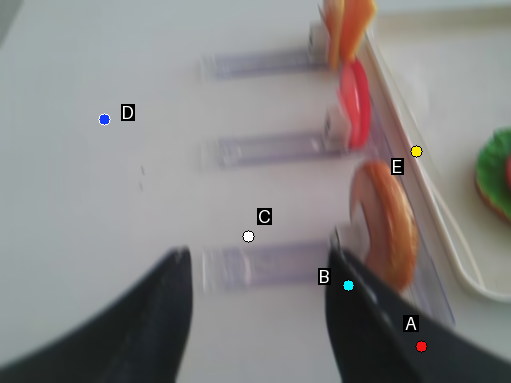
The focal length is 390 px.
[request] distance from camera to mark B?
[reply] 9.4 centimetres.
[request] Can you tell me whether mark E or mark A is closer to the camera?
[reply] Mark A.
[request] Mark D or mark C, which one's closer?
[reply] Mark C.
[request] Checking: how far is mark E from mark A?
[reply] 35.2 centimetres.
